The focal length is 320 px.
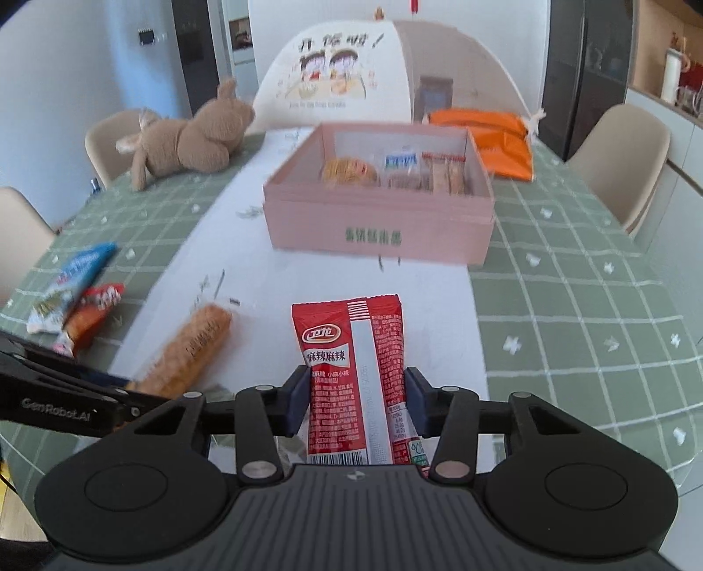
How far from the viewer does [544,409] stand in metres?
0.07

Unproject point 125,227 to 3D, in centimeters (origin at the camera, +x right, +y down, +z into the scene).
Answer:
(-33.5, -10.0, 38.7)

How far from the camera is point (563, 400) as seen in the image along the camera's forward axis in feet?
0.61

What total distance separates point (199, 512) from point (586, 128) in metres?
1.86

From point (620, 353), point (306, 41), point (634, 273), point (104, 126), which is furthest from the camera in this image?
point (104, 126)

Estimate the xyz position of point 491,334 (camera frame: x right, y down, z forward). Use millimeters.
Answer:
(103, 29, 232)

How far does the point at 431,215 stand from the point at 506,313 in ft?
0.33

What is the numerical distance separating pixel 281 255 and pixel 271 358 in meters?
0.12

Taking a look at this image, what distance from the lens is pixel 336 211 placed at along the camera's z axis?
271 millimetres

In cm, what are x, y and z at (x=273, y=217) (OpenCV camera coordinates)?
(-7.4, -7.1, 28.8)

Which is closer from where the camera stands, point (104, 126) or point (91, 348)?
point (91, 348)

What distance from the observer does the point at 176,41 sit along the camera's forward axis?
2.15 m

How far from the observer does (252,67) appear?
3.19 m

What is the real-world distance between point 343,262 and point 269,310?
0.264 ft

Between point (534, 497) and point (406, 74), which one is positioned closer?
point (534, 497)

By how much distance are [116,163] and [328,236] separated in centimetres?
96.7

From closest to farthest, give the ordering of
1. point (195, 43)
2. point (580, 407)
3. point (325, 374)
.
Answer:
1. point (325, 374)
2. point (580, 407)
3. point (195, 43)

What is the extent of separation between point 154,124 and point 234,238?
13.93 inches

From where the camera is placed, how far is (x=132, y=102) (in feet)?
6.15

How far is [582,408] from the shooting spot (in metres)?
0.18

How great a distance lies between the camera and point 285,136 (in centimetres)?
54.6

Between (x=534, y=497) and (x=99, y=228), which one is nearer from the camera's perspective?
(x=534, y=497)

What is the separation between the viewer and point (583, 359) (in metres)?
0.21
